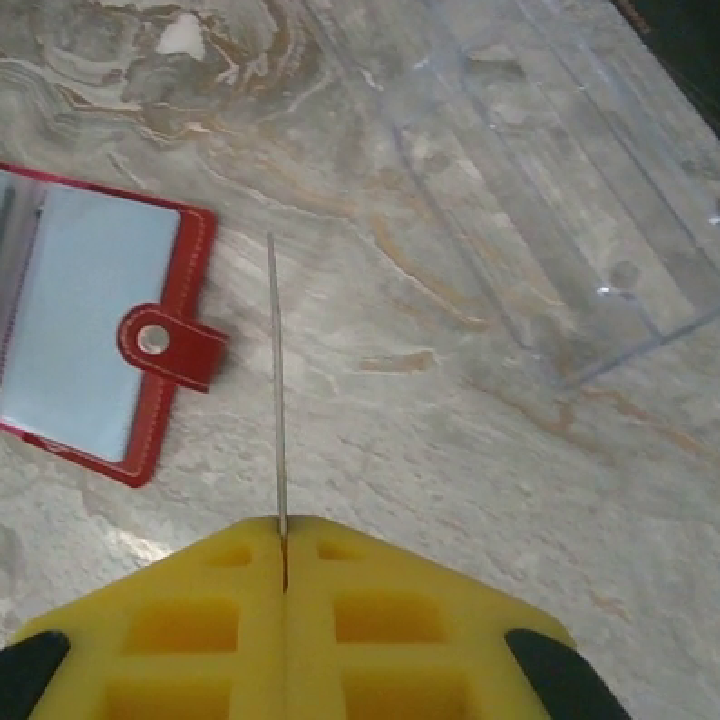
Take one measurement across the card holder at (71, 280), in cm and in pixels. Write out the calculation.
Physical size ≈ 10.4 cm
Opposite edges: (17, 434), (83, 183)
Size in pixels = √((83 - 17)² + (434 - 183)²) = 260 px
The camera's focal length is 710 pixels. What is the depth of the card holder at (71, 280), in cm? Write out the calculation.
Distance = focal length × physical size / size in pixels = 710 × 10.4 / 260 = 28.4 cm
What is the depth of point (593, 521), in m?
0.204
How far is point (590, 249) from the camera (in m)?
0.212
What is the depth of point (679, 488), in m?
0.197
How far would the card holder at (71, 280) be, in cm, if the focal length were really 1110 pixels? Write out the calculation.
Distance = focal length × physical size / size in pixels = 1110 × 10.4 / 260 = 44.4 cm
